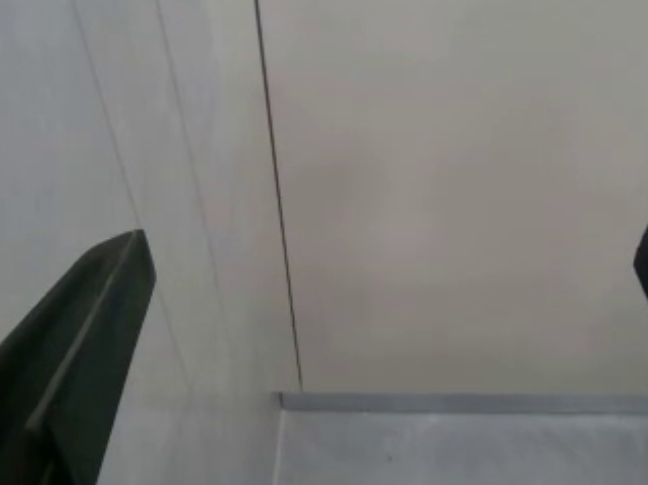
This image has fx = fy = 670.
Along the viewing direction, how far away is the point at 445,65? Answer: about 46.4 cm
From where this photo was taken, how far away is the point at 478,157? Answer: about 51.8 cm
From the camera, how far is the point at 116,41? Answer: about 28.2 cm
